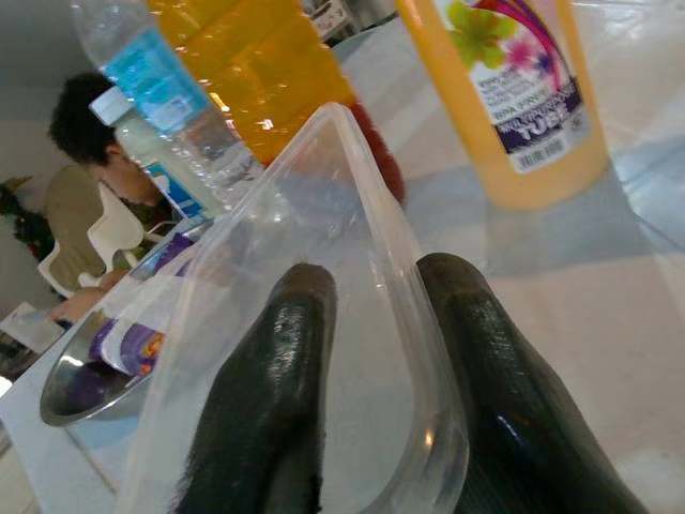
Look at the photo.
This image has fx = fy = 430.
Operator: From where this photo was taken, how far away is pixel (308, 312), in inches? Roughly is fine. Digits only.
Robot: 3
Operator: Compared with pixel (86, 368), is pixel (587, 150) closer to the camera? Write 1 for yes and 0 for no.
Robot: 1
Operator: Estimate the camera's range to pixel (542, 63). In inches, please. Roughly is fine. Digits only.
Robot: 6
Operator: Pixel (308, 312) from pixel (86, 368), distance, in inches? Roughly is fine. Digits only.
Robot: 12
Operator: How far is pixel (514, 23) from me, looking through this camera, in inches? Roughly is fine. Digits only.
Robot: 5
